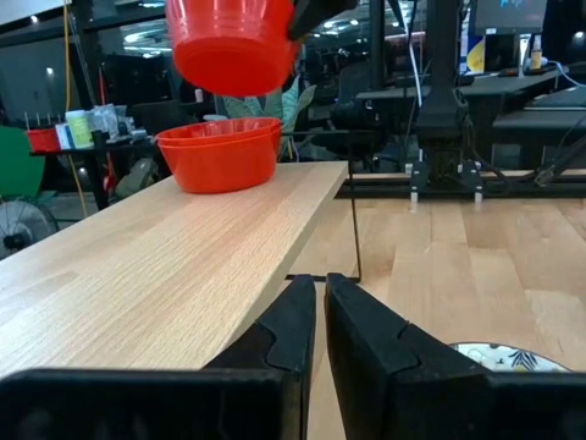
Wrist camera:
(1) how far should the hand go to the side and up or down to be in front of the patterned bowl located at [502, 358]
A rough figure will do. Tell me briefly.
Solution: Move 14 centimetres to the right and 12 centimetres down.
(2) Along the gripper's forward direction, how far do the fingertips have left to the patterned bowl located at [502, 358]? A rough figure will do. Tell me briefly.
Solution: 13 centimetres.
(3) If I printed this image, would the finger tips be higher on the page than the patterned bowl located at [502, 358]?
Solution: Yes.
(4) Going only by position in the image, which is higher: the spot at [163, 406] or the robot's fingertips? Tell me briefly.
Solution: The robot's fingertips are higher in the image.
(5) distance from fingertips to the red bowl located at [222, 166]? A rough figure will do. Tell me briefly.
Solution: That's about 26 centimetres.
